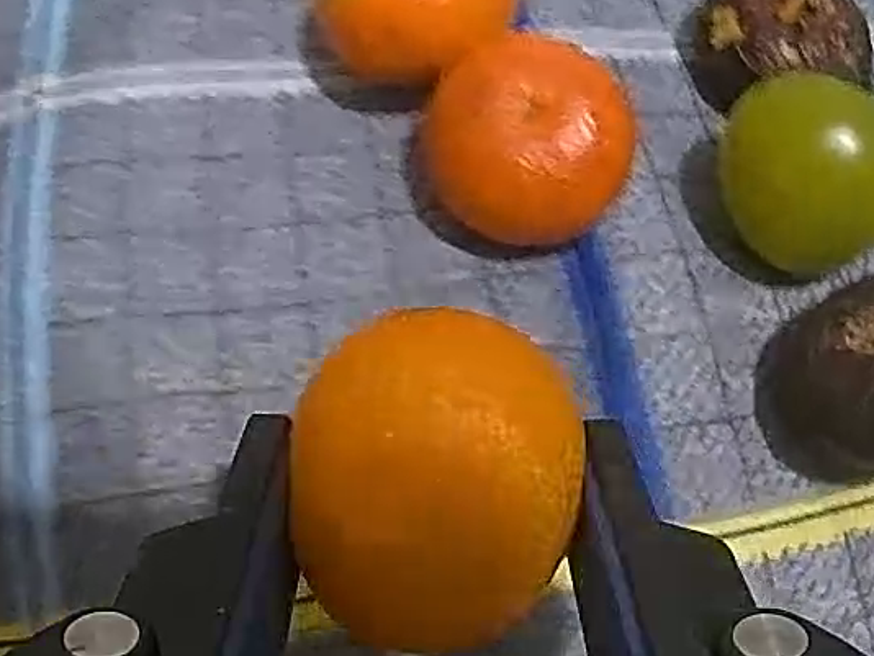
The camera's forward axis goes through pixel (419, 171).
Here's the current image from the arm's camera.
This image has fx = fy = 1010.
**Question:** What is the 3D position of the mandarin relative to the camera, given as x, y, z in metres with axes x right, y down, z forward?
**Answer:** [0.001, 0.029, 0.095]

